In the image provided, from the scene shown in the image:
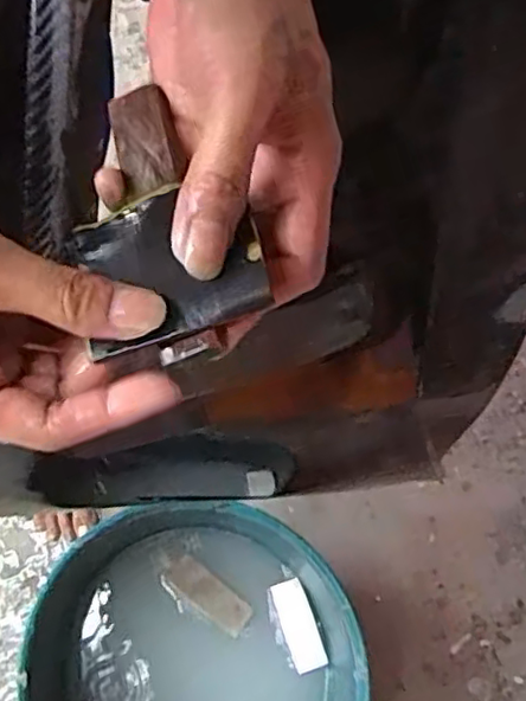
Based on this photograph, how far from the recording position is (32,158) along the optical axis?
0.329m

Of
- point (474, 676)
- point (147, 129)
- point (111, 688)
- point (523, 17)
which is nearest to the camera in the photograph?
point (147, 129)

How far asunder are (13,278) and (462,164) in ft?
0.990

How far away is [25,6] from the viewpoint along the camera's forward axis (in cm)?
30.2

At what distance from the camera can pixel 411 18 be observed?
375mm

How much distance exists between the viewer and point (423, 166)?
42.2cm

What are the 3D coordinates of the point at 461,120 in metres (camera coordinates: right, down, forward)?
(0.115, -0.135, 0.417)

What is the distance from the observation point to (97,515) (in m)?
0.955

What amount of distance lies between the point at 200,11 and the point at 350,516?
0.869 m

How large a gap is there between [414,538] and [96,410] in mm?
841

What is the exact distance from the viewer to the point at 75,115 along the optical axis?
31.9 centimetres

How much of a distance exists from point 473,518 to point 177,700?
49.0 centimetres

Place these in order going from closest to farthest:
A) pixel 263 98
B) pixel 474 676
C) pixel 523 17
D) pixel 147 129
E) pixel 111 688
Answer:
pixel 263 98 → pixel 147 129 → pixel 523 17 → pixel 111 688 → pixel 474 676

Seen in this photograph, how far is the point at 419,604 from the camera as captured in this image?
975 millimetres

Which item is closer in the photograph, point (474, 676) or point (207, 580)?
point (207, 580)

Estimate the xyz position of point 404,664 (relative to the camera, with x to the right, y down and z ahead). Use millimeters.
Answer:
(180, 405, 951)

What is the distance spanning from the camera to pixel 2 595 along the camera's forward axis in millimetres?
935

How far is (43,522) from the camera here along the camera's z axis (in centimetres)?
97.0

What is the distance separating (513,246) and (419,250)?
0.069 metres

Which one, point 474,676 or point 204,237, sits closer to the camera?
point 204,237

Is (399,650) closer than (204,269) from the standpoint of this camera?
No

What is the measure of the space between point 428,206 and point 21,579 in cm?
77.5

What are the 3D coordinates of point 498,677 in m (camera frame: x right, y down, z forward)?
(0.300, 0.420, 0.958)
